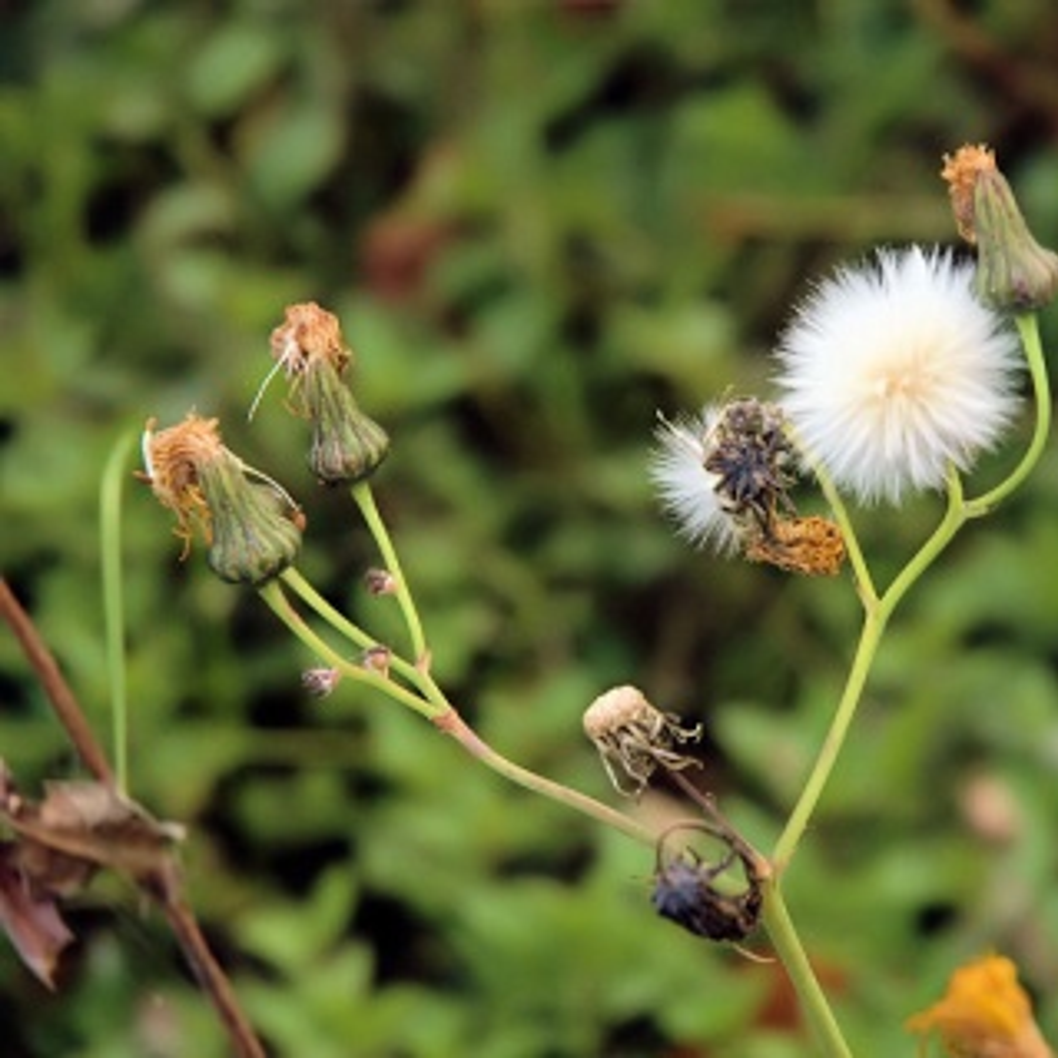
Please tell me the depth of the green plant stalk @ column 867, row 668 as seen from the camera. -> 36.1 centimeters
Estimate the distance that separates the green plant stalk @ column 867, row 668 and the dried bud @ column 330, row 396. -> 5.8 centimeters
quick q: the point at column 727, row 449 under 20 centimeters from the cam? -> no
